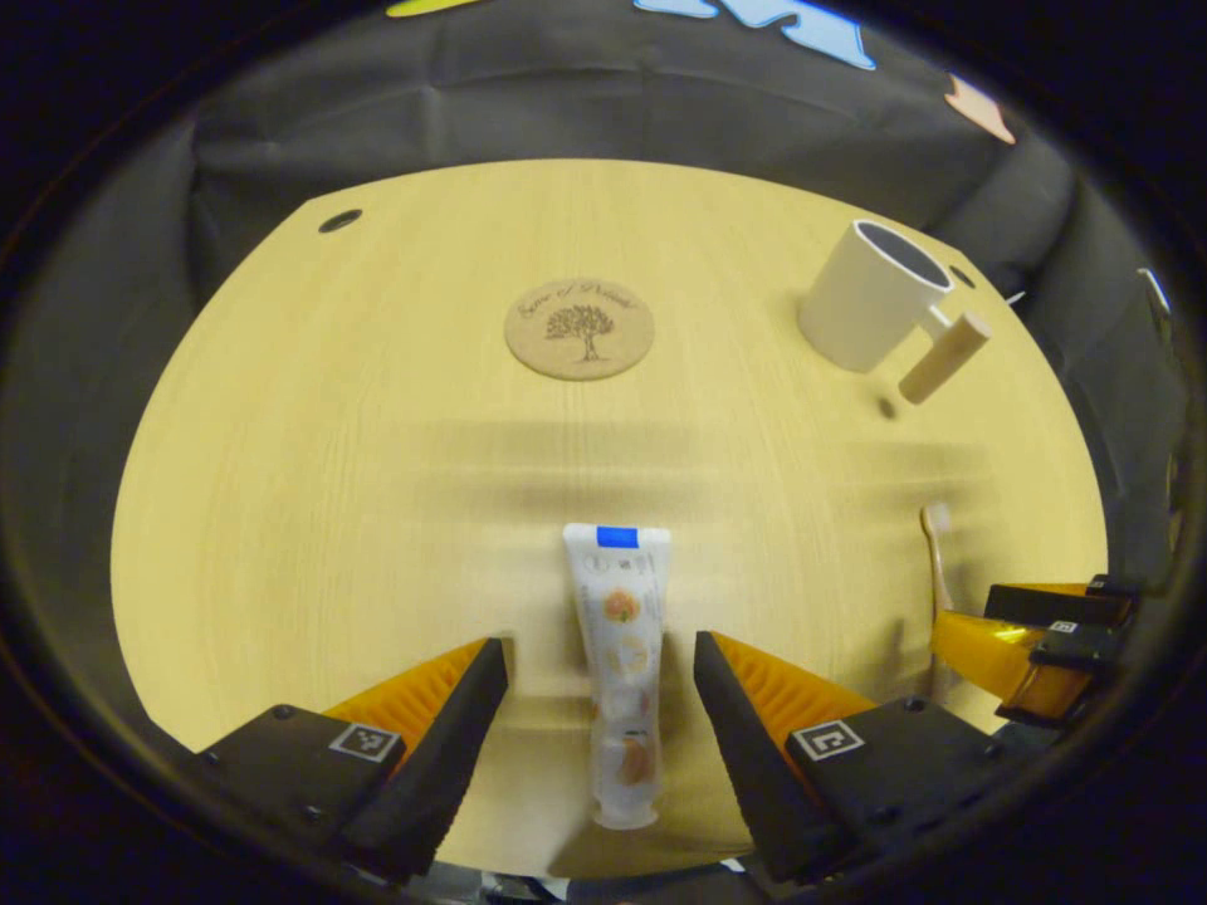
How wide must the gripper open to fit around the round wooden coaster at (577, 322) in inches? That'd be about 4.0 inches.
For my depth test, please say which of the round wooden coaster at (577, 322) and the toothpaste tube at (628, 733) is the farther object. It's the round wooden coaster.
